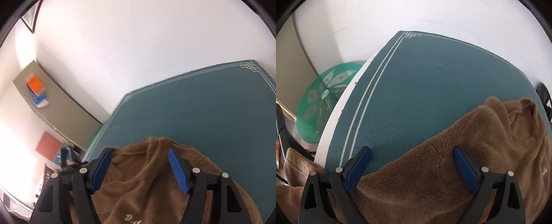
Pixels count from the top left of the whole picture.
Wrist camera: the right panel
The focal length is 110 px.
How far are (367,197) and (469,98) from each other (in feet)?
0.636

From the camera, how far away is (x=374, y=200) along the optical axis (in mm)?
79

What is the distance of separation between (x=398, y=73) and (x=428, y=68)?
0.059m

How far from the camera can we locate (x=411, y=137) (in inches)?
4.77

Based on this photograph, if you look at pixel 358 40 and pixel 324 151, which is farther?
pixel 358 40

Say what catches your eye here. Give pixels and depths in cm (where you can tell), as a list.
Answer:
- green patterned disc (322,101)
- teal mat (414,86): 15.9 cm
- white table (333,124)
- brown fleece garment (474,146): 10.2 cm

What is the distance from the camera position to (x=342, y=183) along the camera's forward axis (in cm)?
4.9

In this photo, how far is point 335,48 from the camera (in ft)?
1.380

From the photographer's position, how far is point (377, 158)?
4.25 inches

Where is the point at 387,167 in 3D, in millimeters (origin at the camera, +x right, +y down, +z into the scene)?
(-25, 51, 97)

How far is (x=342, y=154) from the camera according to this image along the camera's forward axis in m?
0.106

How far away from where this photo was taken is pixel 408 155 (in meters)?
0.103

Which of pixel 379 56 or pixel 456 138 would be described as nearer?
pixel 456 138

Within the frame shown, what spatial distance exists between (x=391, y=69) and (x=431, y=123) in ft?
0.408

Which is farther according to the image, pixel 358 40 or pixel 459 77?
pixel 358 40

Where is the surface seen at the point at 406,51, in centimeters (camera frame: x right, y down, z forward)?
(-1.4, -15.4, 21.5)

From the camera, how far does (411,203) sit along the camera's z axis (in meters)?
0.079

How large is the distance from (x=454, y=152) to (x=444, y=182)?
3.3 cm
